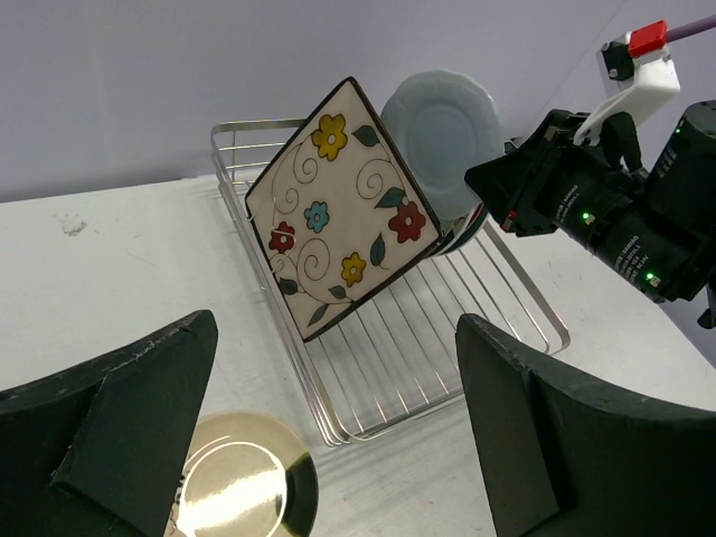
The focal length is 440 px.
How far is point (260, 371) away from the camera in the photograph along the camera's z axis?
48.5 centimetres

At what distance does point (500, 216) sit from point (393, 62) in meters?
0.36

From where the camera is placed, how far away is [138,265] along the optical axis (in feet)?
1.68

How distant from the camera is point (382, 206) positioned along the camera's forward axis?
42.6 cm

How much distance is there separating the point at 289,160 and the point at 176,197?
0.601 ft

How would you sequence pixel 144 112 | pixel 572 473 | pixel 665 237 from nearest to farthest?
1. pixel 572 473
2. pixel 665 237
3. pixel 144 112

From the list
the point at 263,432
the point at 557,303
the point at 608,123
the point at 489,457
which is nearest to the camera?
the point at 489,457

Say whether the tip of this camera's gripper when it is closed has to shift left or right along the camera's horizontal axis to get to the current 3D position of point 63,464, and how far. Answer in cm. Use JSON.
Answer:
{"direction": "left", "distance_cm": 4.3}

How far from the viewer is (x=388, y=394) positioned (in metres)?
0.52

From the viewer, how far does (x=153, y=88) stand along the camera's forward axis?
19.40 inches

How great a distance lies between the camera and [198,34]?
1.527 feet

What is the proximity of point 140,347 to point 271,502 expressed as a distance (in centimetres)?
36.8

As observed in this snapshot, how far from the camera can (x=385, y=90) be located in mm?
668

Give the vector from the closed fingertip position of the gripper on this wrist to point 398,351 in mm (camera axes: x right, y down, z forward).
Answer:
(67, 83, 405)

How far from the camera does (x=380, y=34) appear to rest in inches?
22.75

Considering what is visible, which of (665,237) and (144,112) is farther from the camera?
(144,112)

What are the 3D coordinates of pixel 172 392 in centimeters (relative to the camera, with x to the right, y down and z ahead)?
(-4.7, 3.2, 11.7)

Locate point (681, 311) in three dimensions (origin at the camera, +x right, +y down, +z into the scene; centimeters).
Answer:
(59.4, 6.9, 77.7)

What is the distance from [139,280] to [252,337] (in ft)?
0.48

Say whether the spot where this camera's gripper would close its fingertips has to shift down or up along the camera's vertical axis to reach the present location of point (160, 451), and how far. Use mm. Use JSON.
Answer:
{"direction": "down", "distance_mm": 28}

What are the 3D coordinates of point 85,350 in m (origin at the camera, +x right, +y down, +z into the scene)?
(-0.268, 0.079, 0.441)

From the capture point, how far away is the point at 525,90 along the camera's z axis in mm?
832

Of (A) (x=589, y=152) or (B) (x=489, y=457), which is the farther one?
(A) (x=589, y=152)

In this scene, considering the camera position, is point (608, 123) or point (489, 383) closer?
point (489, 383)

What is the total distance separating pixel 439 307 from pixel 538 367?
1.742ft

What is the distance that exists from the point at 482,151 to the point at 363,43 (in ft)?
0.90

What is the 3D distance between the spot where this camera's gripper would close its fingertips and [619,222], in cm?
24.4
